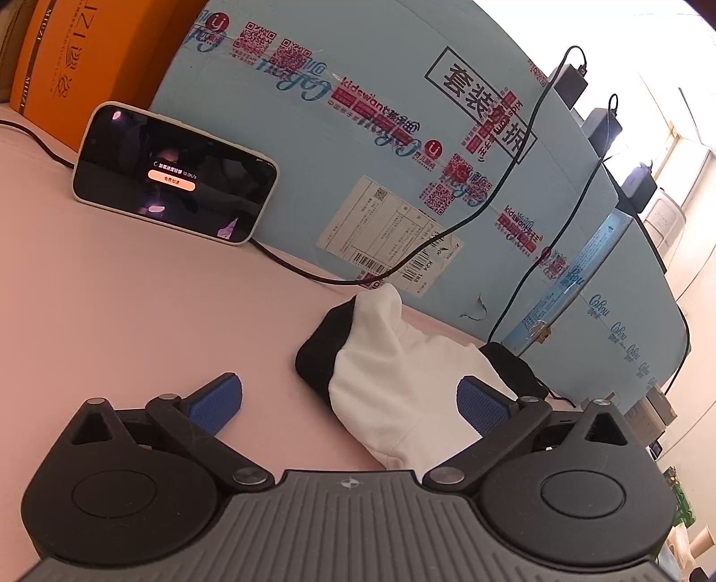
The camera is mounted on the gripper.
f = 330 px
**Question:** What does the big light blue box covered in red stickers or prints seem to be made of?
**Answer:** It seems to be made of cardboard.

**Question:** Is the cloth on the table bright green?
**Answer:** No, the cloth is white and black.

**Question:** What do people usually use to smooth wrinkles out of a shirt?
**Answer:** A clothes iron

**Question:** Estimate the true distance between the blue cartons seen at x=358, y=112 and the pink table seen at x=134, y=323. A rough figure will do.
**Answer:** It's about 208mm.

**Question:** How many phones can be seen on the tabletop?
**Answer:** One phone

**Question:** Estimate the camera's range to the pink table seen at x=134, y=323. A rough figure will do.
**Answer:** The pink table seen at x=134, y=323 sits about 142mm away.

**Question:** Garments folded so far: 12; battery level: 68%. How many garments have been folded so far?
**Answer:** 12 garments

